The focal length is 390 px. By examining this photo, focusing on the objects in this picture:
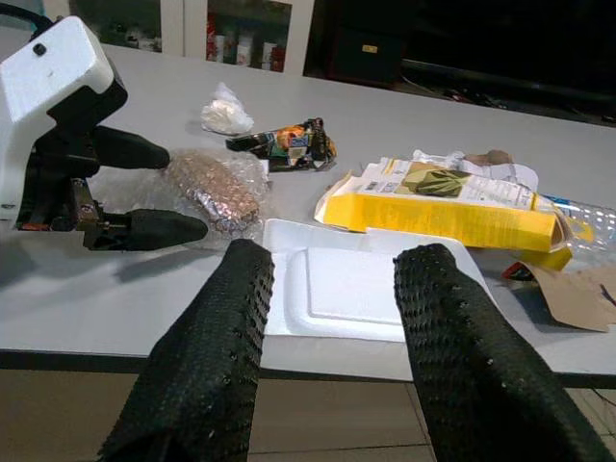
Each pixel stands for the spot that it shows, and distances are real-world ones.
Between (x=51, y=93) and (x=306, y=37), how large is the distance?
3.416 feet

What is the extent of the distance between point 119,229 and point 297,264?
105mm

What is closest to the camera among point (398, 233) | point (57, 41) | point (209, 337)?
point (209, 337)

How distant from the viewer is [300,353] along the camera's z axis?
0.215 meters

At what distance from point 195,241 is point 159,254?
26mm

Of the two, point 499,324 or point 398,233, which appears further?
point 398,233

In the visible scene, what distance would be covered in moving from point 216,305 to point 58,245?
238mm

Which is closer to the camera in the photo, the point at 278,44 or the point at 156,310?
the point at 156,310

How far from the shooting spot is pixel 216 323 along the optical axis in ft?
0.209

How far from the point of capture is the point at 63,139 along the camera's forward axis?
182 millimetres

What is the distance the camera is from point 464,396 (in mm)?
63

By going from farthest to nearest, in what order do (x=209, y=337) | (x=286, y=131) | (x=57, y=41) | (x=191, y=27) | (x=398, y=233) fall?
(x=191, y=27) > (x=286, y=131) > (x=398, y=233) > (x=57, y=41) > (x=209, y=337)

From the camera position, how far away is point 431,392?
0.075 m

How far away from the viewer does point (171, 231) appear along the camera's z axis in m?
0.230

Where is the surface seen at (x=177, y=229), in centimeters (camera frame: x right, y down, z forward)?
(-7.8, 0.2, 23.2)

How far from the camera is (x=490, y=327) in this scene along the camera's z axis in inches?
2.52

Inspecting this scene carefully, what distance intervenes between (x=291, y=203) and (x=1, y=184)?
21.7cm

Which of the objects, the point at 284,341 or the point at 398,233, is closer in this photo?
the point at 284,341

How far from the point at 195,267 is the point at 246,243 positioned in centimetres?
17.9

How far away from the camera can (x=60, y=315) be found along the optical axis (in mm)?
212

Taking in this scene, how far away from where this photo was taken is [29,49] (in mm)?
178

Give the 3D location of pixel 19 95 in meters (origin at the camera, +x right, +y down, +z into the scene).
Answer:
(-0.125, -0.056, 0.168)

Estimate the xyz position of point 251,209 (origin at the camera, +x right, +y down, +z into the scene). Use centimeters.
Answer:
(-3.9, -1.1, 27.1)
